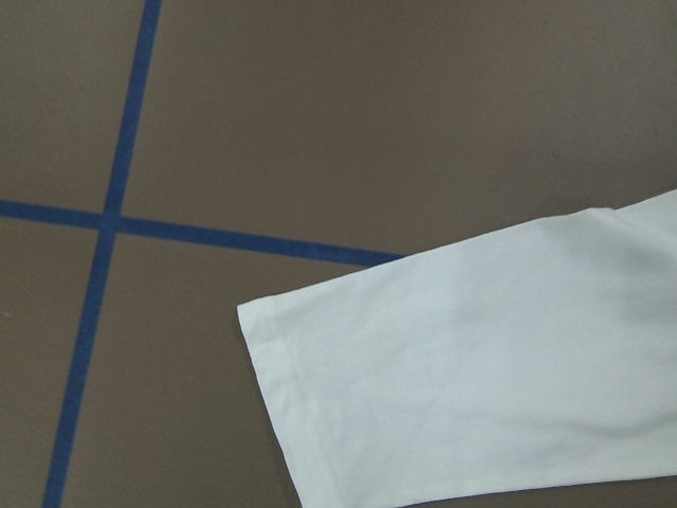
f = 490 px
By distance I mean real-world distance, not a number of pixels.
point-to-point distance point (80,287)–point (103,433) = 0.08 meters.
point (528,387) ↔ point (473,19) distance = 0.23 meters.
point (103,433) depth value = 0.27 meters.
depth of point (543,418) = 0.28 meters.
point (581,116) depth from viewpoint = 0.31 meters.
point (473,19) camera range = 0.31 meters.
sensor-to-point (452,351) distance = 0.28 meters.
